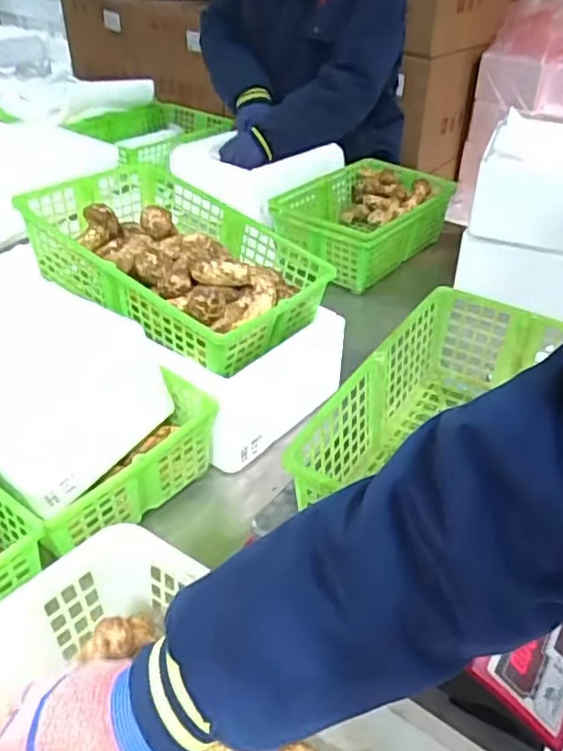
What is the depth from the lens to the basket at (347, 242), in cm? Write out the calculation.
Edges: (269, 213), (455, 185)
Actual size across the line of sight ≈ 35.6 cm
Size in pixels = √((455 − 269)² + (213 − 185)²) = 188 px
Focal length ≈ 630 px
Distance = focal length × actual size / size in pixels = 630 × 35.6 / 188 = 119.3 cm
